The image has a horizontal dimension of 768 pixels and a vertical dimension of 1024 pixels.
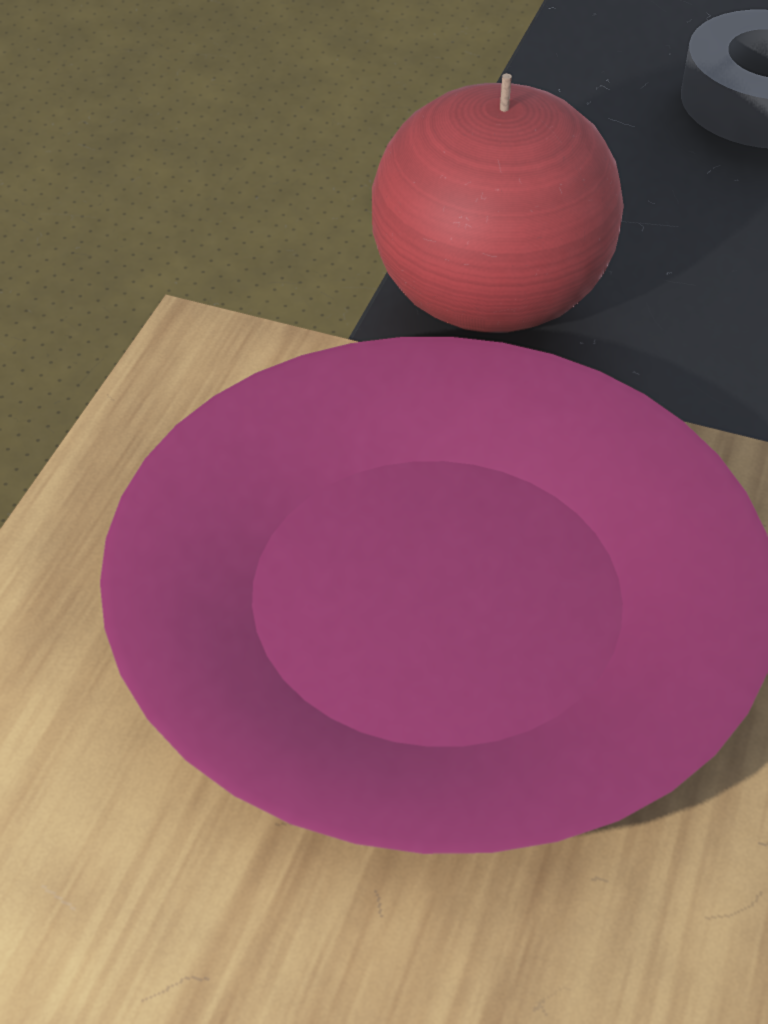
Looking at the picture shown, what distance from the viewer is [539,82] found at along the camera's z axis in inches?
22.19

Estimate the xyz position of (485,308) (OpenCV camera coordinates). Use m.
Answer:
(0.028, -0.057, 0.438)

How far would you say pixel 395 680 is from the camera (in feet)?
1.231

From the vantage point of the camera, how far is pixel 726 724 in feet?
1.154

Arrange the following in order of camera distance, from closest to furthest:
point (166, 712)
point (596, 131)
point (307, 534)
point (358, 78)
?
point (166, 712), point (307, 534), point (596, 131), point (358, 78)

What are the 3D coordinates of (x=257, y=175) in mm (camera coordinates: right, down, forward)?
(-132, -352, 1641)

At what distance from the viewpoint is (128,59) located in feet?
5.873

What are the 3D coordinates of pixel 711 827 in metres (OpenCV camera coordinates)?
(0.074, 0.071, 0.354)

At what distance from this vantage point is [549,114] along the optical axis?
43.3 cm

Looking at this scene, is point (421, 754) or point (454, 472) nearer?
point (421, 754)

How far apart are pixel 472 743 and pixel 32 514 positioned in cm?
13.6

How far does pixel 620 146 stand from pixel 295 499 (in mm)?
202

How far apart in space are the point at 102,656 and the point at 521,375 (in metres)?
0.139

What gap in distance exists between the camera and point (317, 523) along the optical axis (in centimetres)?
40.9

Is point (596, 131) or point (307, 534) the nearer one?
point (307, 534)

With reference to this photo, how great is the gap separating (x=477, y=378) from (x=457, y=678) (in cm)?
9.6

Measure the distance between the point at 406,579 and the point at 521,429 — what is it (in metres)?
0.059

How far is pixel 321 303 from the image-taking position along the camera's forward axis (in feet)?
4.924

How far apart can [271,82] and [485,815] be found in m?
1.533

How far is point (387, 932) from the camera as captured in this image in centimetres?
33.5

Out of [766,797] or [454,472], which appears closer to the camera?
[766,797]

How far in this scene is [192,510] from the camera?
40.0cm

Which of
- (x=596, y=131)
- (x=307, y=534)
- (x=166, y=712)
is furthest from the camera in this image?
(x=596, y=131)
